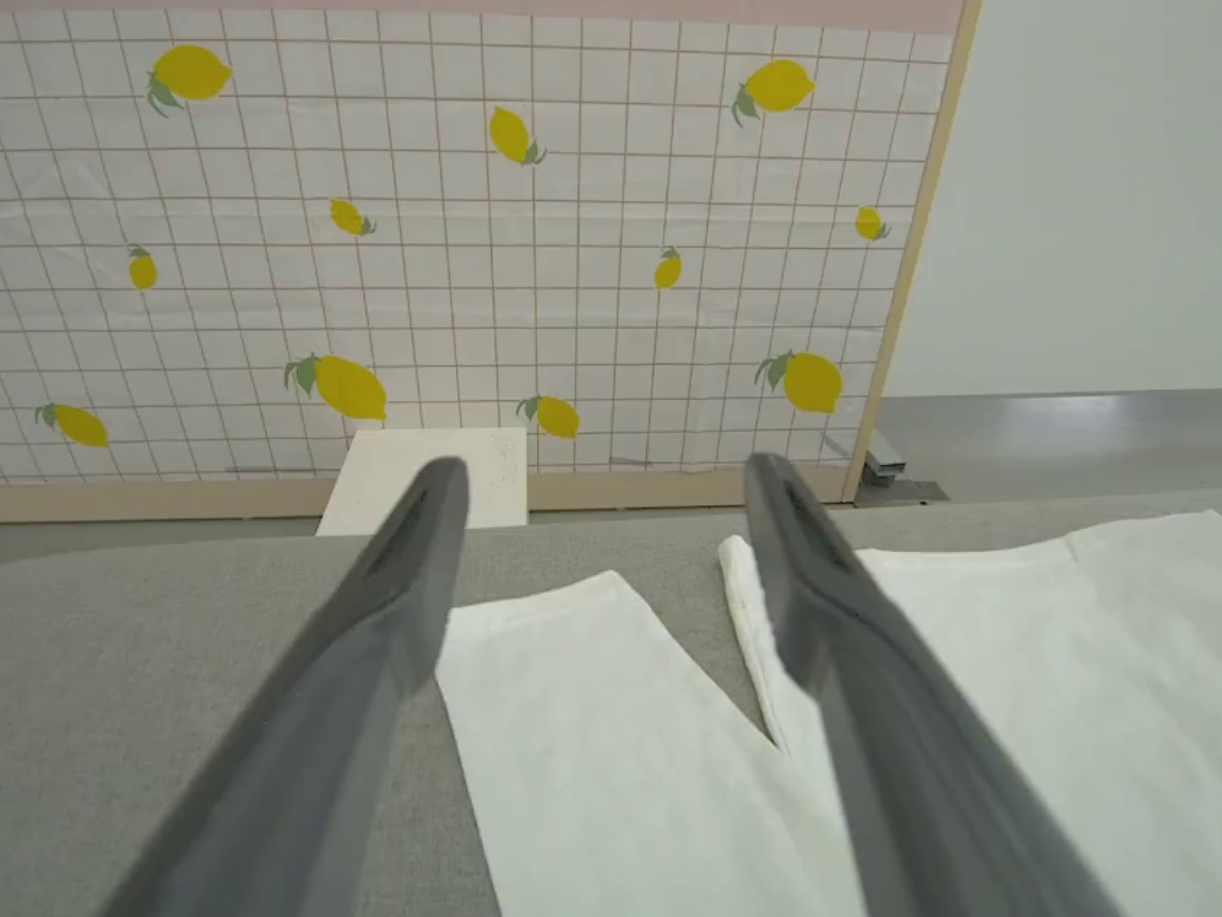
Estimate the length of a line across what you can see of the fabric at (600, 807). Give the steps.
True size ≈ 12.6 cm
Opposite edges: (481, 840), (782, 758)
Apparent size = √((782 − 481)² + (840 − 758)²) = 312 px
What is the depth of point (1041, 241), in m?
1.053
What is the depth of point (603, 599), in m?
0.381
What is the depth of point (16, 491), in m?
0.954
